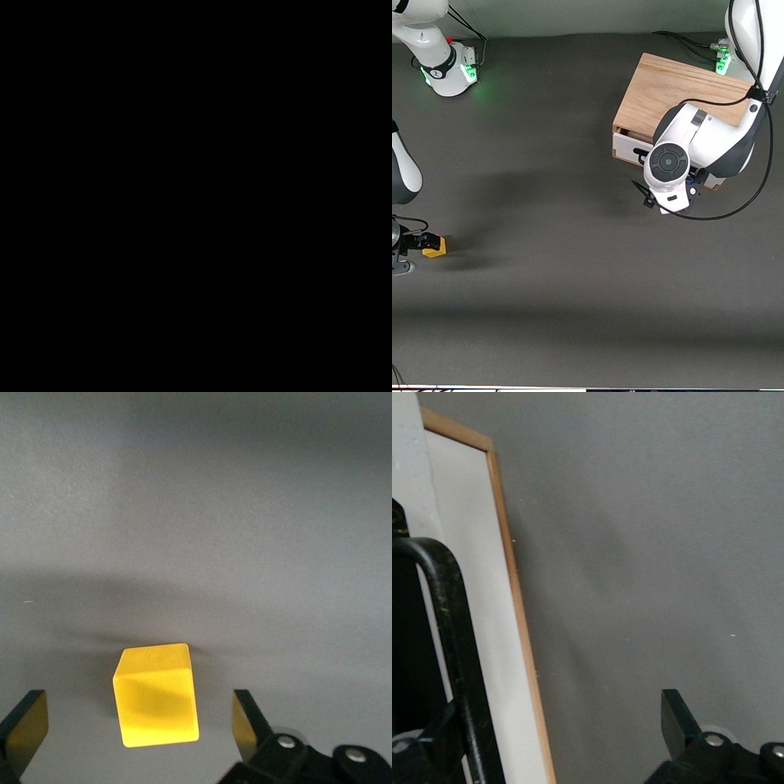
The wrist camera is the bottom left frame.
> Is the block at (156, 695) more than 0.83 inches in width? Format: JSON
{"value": true}
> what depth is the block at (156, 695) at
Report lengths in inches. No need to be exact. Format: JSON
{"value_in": 8}
